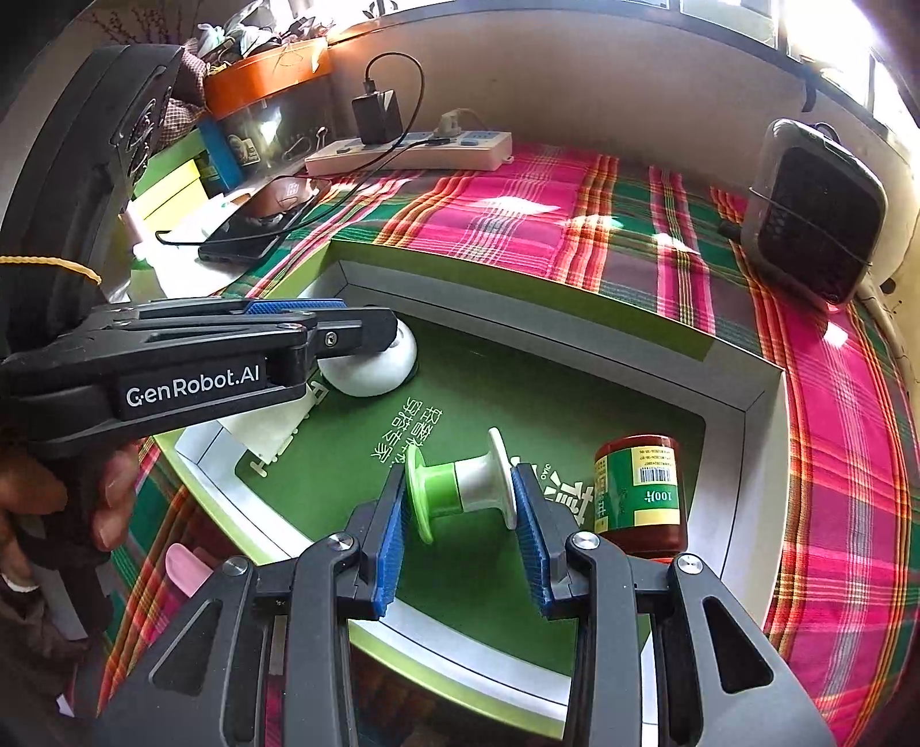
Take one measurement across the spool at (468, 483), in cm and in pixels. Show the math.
Real span ≈ 3.0 cm
Edges: (409, 494), (510, 477)
Apparent span = √((510 − 409)² + (494 − 477)²) = 102 px
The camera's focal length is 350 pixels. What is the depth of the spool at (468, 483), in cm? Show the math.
Distance from the camera = focal length × real span / apparent span = 350 × 3.0 / 102 = 10.3 cm
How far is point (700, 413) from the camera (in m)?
0.133
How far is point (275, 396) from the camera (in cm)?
7.7
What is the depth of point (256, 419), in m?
0.128
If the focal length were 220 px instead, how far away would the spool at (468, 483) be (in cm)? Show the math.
Distance from the camera = focal length × real span / apparent span = 220 × 3.0 / 102 = 6.5 cm
